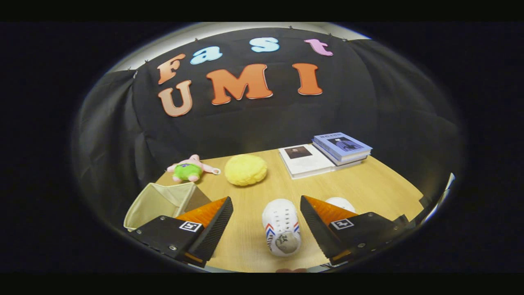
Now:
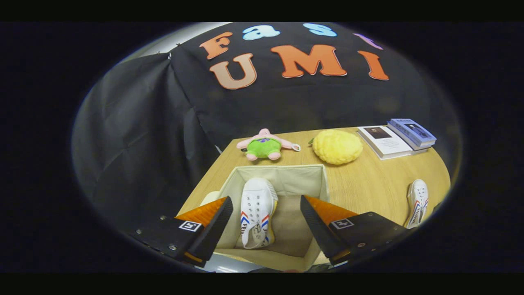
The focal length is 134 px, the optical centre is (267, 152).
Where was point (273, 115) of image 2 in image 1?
[206, 141]
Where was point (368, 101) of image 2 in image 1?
[297, 120]
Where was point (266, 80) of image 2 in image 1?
[200, 107]
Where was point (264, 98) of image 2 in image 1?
[197, 124]
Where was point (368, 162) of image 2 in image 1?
[277, 182]
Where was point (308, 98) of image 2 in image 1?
[235, 124]
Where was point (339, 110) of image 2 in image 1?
[267, 132]
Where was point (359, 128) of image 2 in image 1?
[280, 150]
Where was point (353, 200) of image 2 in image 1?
[247, 218]
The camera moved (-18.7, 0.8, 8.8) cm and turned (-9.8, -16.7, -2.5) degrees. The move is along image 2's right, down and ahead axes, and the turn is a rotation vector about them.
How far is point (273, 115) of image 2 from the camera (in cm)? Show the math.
In image 1: (206, 141)
Lens distortion: too large to triangulate
Depth ~ 80.5 cm
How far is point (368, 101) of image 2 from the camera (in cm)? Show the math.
In image 1: (297, 120)
Lens distortion: too large to triangulate
Depth ~ 57.5 cm
